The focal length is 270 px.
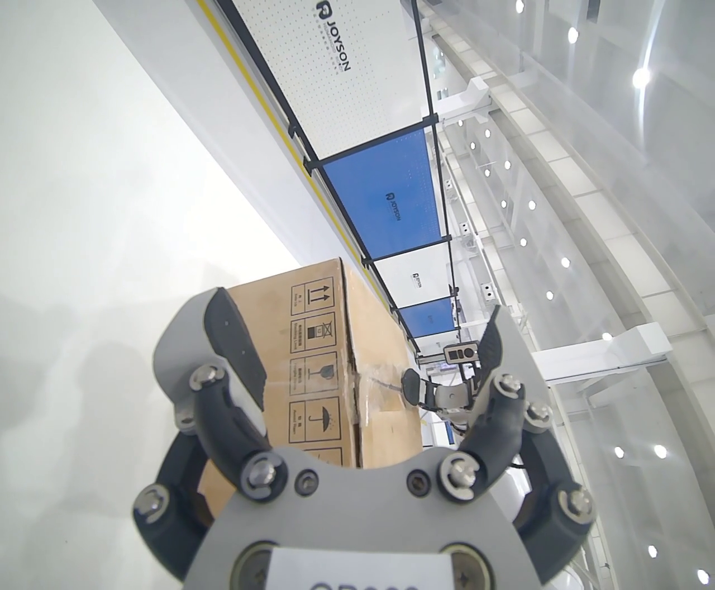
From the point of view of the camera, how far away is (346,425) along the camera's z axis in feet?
0.660

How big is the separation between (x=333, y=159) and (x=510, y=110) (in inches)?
222.11

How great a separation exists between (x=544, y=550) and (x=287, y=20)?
2.257m

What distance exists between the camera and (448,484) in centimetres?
5.6

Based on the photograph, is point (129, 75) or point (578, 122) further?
point (578, 122)

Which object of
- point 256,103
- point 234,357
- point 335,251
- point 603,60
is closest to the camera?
point 234,357

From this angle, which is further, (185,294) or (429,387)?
(429,387)

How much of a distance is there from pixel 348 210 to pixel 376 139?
695 millimetres

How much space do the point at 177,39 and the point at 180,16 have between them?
0.174 meters

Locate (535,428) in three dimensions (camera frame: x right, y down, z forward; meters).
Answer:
(0.050, 0.039, 0.075)

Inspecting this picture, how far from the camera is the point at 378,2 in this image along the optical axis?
1.422 m

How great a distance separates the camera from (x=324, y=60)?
5.405 feet

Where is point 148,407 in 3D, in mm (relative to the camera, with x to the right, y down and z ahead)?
(-184, 97, 222)

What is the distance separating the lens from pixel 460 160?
727.3 centimetres

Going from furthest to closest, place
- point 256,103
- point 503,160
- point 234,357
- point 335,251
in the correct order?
point 503,160 > point 335,251 > point 256,103 > point 234,357

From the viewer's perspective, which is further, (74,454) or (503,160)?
(503,160)

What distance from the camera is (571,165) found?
4.929 metres

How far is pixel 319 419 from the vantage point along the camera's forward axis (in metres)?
0.209

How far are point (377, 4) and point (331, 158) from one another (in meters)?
0.987

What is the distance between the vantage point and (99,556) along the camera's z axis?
159 mm

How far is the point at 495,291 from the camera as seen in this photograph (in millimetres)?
6328

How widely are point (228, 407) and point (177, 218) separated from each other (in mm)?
300

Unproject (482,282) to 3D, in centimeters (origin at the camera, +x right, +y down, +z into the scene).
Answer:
(293.2, -31.5, 641.5)
